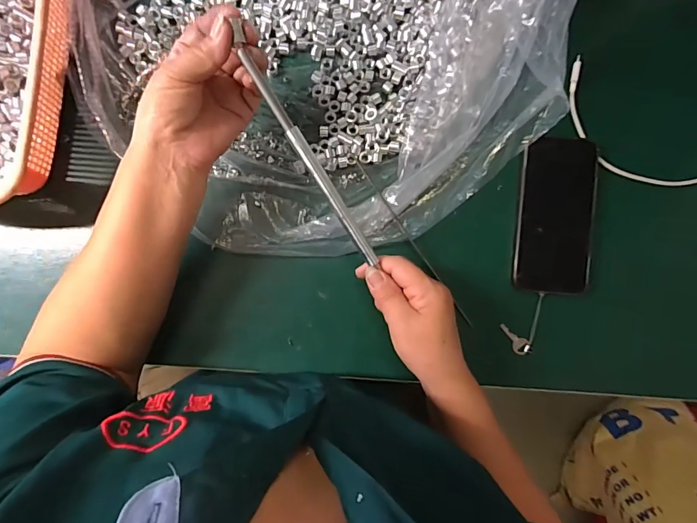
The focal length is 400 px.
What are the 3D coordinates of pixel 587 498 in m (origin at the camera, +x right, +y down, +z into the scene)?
(0.640, 0.636, 1.116)

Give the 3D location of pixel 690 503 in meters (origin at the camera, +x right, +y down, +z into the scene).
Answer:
(0.698, 0.494, 0.859)

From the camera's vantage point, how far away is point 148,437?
0.778 ft

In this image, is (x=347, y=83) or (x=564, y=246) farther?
(x=564, y=246)

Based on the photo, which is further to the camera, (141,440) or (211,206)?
(211,206)

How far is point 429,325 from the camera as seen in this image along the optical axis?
345mm

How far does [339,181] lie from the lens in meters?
0.420

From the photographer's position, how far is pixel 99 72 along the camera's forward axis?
15.20 inches

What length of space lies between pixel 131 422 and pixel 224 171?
252mm

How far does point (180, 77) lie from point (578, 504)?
1.401 metres

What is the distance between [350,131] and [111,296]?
0.270 meters

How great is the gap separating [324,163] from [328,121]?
4.4cm

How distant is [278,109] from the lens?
31.4 centimetres

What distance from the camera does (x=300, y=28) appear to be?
412mm

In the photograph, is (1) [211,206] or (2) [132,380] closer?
(2) [132,380]

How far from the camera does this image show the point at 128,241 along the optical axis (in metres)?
0.312

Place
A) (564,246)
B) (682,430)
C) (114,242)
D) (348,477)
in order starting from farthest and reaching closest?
(682,430) > (564,246) > (114,242) > (348,477)

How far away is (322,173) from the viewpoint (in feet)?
1.111

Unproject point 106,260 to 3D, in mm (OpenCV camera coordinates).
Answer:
(-192, -1, 312)

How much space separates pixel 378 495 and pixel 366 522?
1.4cm

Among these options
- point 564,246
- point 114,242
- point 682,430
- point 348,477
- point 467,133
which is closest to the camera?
point 348,477

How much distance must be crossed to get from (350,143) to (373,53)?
0.097 metres

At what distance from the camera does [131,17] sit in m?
0.397
